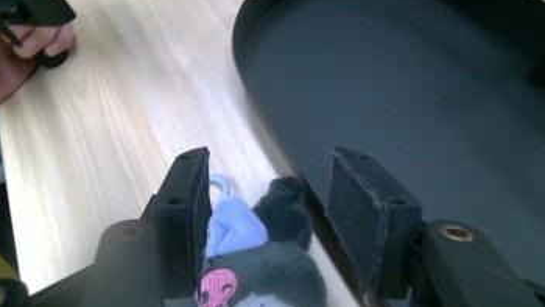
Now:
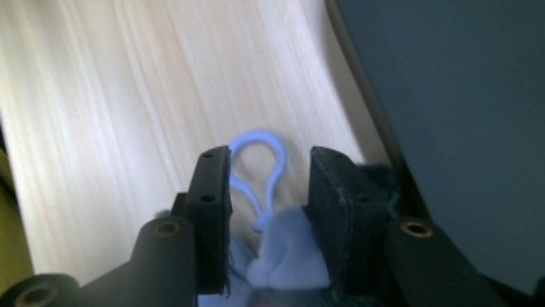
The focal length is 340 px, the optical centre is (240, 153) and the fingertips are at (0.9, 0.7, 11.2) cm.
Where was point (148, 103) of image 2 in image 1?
[129, 171]
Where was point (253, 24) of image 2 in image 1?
[200, 111]
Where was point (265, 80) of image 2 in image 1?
[211, 144]
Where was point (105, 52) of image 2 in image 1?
[96, 141]
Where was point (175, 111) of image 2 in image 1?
[149, 174]
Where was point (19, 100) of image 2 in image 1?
[26, 182]
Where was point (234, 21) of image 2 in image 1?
[187, 110]
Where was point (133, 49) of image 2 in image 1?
[117, 136]
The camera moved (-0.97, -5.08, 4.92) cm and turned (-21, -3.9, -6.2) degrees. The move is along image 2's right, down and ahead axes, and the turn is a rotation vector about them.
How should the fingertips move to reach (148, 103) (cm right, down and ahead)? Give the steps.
In image 1: (129, 171)
Lens distortion: small
Corrected for the turn = (129, 171) rotated by (21, 3.9, 6.2) degrees = (155, 32)
Parallax in y = 32 - 103 = -71 px
Pixels from centre = 32 - 153 = -121 px
Depth = (focal length * move down - pixels from centre * move ahead) / parallax = (340 * (-5.08) - (-121) * 4.92) / (-71) = (-1727.2 - (-595.32)) / (-71) = -1131.88 / (-71) = 15.9 cm
Right of the camera = (x - centre x) * depth / focal length = (148 - 240) * 15.9 / 340 = -4.3 cm
Down from the camera = (y - centre y) * depth / focal length = (103 - 153) * 15.9 / 340 = -2.3 cm
From the fingertips = (right, down, depth) - fingertips = (-4.3, -2.3, 15.9) - (0.9, 0.7, 11.2) = (-5.2, -3.0, 4.7) cm
If I closed now, would that point be between the fingertips? no
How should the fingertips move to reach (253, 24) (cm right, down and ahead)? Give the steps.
In image 1: (200, 111)
Lens distortion: small
Corrected for the turn = (200, 111) rotated by (21, 3.9, 6.2) degrees = (233, -31)
Parallax in y = -31 - 24 = -55 px
Pixels from centre = -31 - 153 = -184 px
Depth = (focal length * move down - pixels from centre * move ahead) / parallax = (340 * (-5.08) - (-184) * 4.92) / (-55) = (-1727.2 - (-905.28)) / (-55) = -821.92 / (-55) = 14.9 cm
Right of the camera = (x - centre x) * depth / focal length = (253 - 240) * 14.9 / 340 = 0.6 cm
Down from the camera = (y - centre y) * depth / focal length = (24 - 153) * 14.9 / 340 = -5.7 cm
From the fingertips = (right, down, depth) - fingertips = (0.6, -5.7, 14.9) - (0.9, 0.7, 11.2) = (-0.3, -6.4, 3.7) cm
If I closed now, would that point be between the fingertips? no
